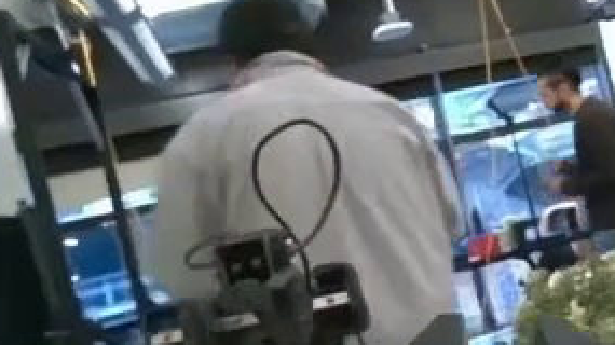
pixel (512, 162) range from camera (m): 4.755
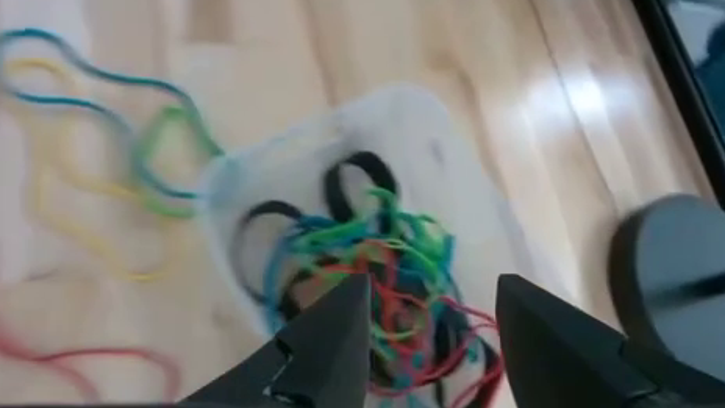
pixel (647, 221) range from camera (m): 0.368
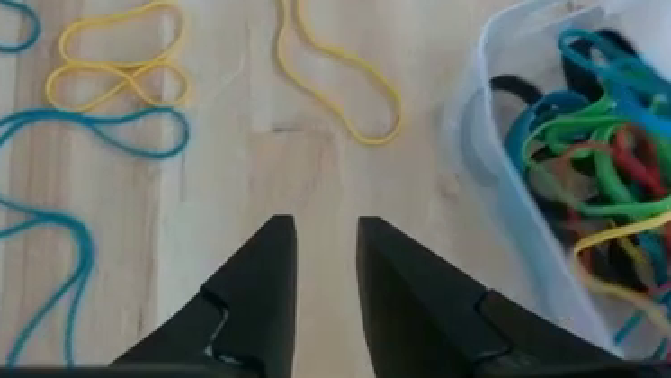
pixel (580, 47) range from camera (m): 0.299
